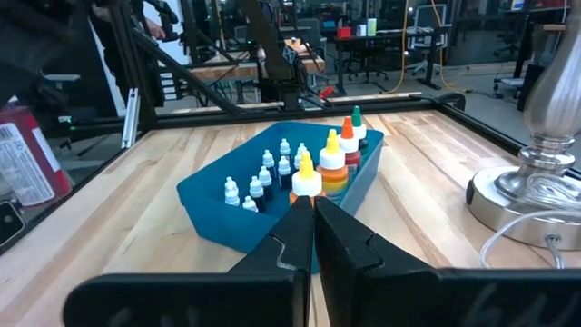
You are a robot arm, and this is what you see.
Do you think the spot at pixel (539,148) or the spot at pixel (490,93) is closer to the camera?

the spot at pixel (539,148)

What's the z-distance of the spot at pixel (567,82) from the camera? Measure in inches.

10.9 inches

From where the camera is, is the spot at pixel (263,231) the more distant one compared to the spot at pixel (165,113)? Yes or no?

no

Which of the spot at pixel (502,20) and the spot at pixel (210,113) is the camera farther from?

the spot at pixel (502,20)

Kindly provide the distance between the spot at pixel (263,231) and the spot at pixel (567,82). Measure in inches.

12.5 inches

